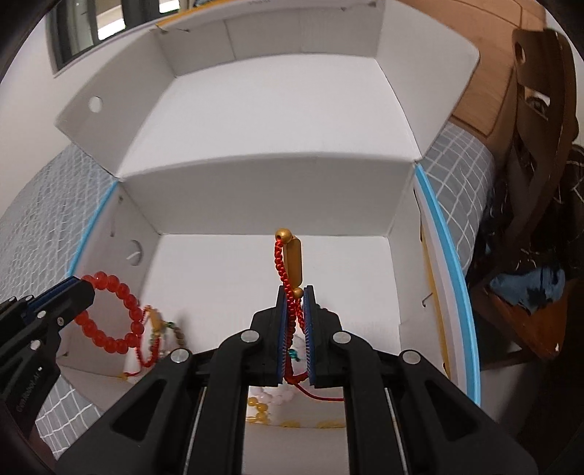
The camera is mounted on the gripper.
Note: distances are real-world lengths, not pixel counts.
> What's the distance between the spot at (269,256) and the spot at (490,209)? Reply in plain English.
roughly 47.4 centimetres
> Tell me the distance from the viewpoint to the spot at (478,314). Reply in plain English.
38.7 centimetres or so.
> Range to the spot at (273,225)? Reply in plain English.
Roughly 26.5 centimetres.
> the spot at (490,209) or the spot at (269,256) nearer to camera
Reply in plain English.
The spot at (269,256) is in front.
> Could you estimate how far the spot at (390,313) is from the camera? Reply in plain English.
Its depth is about 21.8 centimetres.
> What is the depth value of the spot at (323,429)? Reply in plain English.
Approximately 15.3 centimetres.
